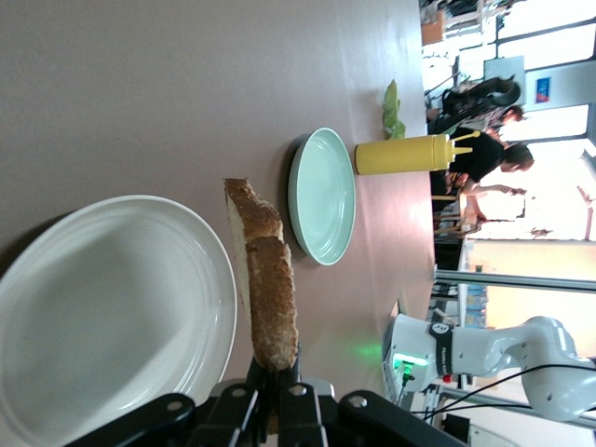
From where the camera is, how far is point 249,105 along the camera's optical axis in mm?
411

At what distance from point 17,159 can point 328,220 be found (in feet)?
1.416

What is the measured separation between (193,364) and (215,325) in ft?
0.127

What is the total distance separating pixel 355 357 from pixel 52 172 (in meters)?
0.624

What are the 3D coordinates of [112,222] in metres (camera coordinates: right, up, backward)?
(-0.133, 0.004, -0.253)

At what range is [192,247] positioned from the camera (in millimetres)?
318

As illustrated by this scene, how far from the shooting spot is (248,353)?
1.336 feet

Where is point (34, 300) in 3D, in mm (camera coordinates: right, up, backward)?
(-158, -43, -212)

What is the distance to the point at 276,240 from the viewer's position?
134mm

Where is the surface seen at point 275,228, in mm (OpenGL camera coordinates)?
(-10, 0, -144)

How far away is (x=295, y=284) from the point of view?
50.5cm

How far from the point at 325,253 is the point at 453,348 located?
1.628ft

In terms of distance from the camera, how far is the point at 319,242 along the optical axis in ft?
1.828

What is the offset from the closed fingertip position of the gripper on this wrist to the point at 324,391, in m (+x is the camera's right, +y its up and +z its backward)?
(0.019, 0.000, 0.029)

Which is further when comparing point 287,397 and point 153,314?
point 153,314

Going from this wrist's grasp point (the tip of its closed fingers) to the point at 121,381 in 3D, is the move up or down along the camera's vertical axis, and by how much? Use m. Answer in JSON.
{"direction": "down", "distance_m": 0.047}

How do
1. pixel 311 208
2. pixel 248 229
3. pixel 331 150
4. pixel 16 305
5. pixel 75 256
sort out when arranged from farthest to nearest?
pixel 331 150 → pixel 311 208 → pixel 75 256 → pixel 16 305 → pixel 248 229

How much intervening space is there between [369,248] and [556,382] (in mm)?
445

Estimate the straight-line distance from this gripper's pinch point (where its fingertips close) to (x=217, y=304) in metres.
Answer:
0.188

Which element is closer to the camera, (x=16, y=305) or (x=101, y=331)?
(x=16, y=305)

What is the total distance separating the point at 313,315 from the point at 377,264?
1.092 ft

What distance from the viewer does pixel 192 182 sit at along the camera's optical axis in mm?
335

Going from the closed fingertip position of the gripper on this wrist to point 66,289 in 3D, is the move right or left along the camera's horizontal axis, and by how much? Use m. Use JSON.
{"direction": "left", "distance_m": 0.139}

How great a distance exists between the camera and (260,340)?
128 mm

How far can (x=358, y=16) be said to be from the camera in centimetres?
73.8

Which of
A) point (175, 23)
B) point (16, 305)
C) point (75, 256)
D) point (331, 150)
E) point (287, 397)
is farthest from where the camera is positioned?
point (331, 150)

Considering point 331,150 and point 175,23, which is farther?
point 331,150
